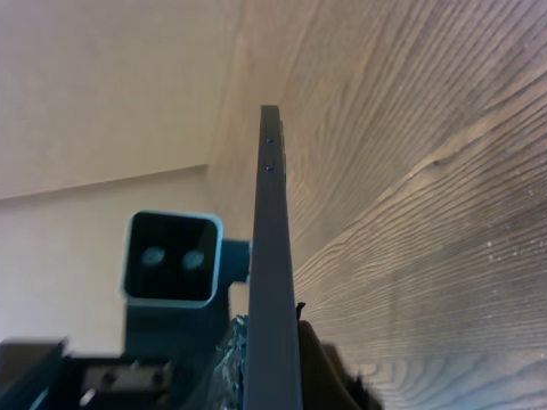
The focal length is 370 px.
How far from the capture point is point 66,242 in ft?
2.905

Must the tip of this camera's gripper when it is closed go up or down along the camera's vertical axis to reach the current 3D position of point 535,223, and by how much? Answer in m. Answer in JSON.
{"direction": "up", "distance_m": 0.022}

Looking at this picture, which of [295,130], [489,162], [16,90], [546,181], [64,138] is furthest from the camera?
[64,138]

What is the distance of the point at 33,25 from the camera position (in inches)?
19.18

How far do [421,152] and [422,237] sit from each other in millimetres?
80

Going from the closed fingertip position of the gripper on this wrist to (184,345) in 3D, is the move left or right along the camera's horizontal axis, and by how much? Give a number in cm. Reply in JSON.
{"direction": "left", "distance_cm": 3.9}

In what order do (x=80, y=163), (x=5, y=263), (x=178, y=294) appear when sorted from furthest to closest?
1. (x=5, y=263)
2. (x=80, y=163)
3. (x=178, y=294)

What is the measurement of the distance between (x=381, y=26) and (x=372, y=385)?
43.1 cm

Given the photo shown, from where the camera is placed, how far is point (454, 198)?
29.6 centimetres

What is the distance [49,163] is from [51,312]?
338 mm

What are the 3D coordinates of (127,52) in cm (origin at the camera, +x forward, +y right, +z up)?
(57.3, -22.6, 23.5)

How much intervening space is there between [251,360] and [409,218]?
1.038 ft

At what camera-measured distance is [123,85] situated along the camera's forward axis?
63.2 centimetres

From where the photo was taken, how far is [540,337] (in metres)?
0.256

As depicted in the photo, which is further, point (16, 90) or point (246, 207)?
point (246, 207)

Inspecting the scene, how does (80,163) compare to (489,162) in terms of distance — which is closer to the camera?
(489,162)

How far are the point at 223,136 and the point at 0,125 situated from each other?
0.395 meters

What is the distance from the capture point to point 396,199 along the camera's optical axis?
14.14 inches

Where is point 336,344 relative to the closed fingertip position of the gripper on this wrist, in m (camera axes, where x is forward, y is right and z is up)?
(0.457, 0.093, -0.175)

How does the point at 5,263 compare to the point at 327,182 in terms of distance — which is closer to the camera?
the point at 327,182

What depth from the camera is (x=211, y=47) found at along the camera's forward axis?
0.618 meters

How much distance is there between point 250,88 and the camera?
61.9 centimetres

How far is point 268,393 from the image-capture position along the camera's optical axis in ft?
0.201

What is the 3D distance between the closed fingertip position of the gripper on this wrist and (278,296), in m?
0.027

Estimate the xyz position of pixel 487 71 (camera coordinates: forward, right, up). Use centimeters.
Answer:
(24.6, 14.6, 9.1)

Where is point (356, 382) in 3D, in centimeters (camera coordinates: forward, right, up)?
(52.3, 11.8, -25.3)

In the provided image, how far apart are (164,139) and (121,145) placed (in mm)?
88
